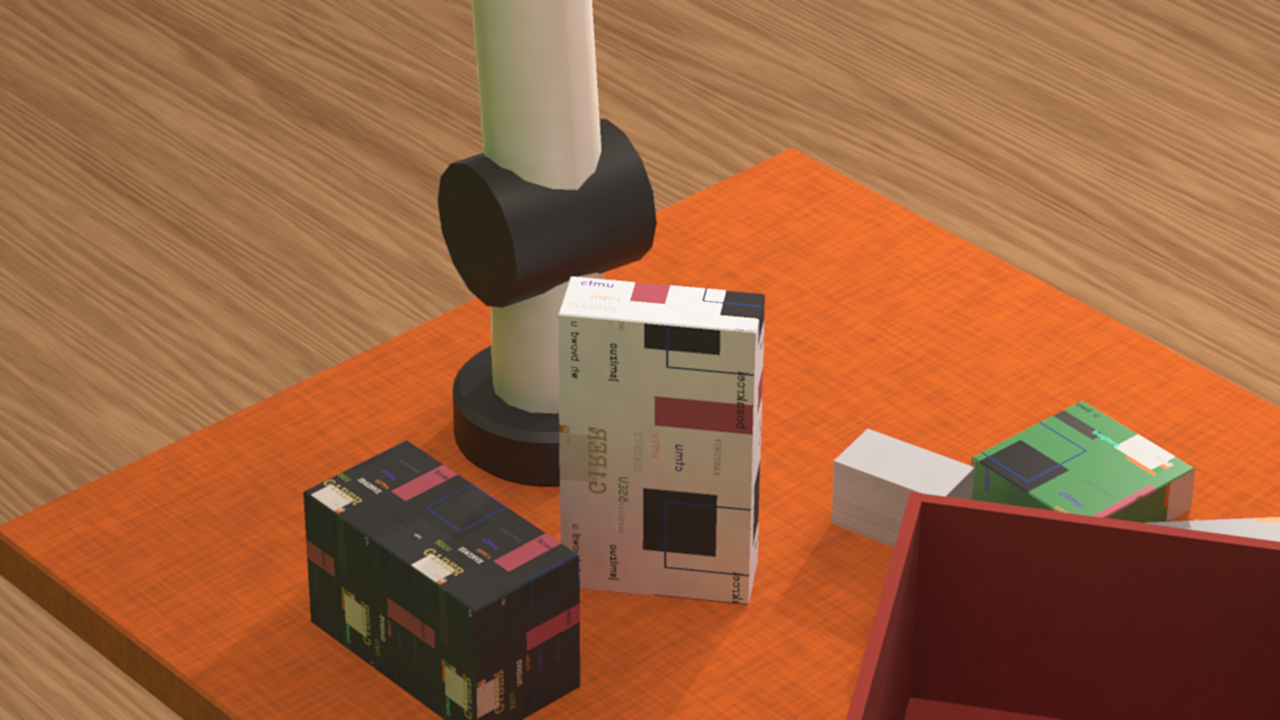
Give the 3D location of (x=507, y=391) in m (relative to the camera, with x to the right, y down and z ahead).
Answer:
(-0.069, 0.017, 1.875)

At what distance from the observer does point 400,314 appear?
3.63 meters

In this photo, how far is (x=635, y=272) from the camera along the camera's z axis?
2052 millimetres

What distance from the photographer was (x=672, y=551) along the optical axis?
1.78 meters

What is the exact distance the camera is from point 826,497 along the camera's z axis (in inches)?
73.64

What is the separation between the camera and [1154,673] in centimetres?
168.8

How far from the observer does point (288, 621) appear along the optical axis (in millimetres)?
1781

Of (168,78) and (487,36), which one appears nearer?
(487,36)

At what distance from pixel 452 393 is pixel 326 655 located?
0.643ft

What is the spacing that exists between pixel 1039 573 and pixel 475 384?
0.36 meters

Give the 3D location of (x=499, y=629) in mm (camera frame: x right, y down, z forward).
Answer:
(-66, 126, 1675)

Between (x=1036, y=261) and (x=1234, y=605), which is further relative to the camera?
(x=1036, y=261)

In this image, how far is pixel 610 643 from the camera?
176.8 centimetres

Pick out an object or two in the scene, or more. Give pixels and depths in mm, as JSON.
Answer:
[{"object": "box", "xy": [1085, 470], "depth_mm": 1845}]

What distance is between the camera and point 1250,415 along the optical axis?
1.94 meters

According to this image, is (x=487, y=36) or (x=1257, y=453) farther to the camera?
(x=1257, y=453)

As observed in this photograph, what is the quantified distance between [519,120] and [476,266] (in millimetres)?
89

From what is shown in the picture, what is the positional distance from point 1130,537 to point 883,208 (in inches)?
19.73
